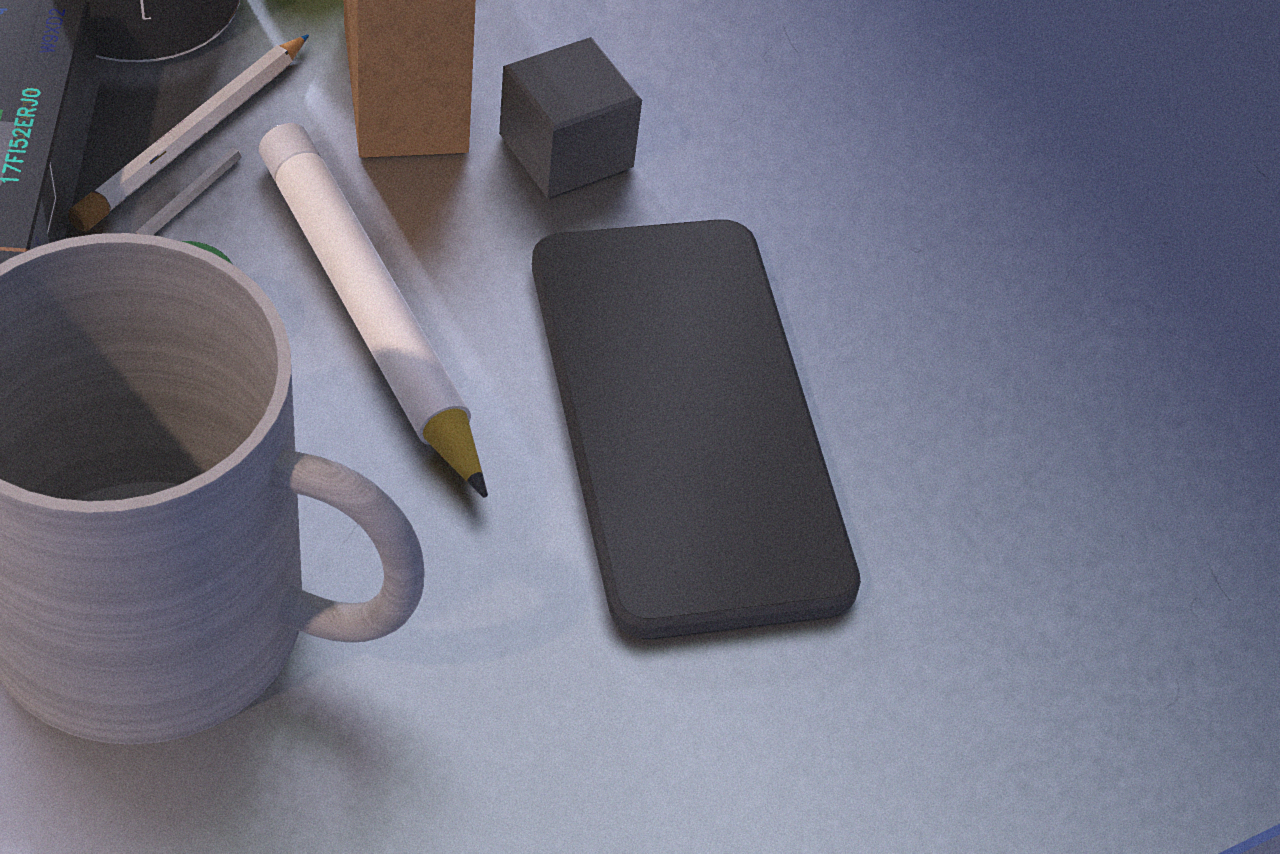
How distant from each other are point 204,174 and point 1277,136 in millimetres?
354

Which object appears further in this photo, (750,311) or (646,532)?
(750,311)

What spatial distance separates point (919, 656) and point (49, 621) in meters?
0.230

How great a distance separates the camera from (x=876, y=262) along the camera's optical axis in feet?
2.275

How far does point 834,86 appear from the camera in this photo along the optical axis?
2.432 feet

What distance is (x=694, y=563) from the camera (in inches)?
23.87

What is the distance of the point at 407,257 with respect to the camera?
67.7 cm

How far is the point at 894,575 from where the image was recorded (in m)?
0.620

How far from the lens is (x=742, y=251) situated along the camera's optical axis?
680 mm

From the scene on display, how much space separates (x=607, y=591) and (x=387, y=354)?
97mm

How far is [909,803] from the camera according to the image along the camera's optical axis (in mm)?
576

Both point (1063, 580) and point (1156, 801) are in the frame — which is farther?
point (1063, 580)

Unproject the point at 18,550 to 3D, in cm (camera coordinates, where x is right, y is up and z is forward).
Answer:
(-14.1, -2.8, 50.4)

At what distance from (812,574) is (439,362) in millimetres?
123

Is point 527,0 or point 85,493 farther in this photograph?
point 527,0

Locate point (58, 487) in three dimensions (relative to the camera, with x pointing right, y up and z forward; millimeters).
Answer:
(-156, -16, 597)

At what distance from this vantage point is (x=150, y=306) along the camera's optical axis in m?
0.554

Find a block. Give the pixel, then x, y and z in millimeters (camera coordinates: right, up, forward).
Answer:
(569, 116), at (-21, 94, 676)
